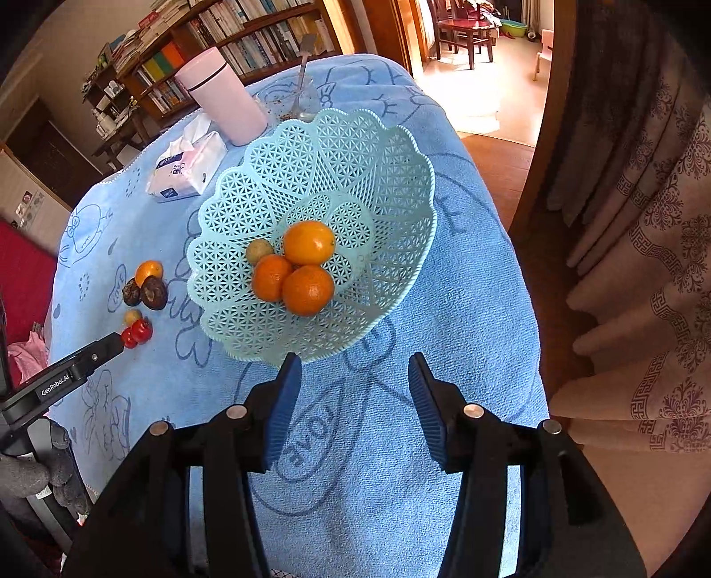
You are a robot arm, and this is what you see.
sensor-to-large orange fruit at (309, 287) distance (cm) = 18.5
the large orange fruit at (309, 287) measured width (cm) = 3.9
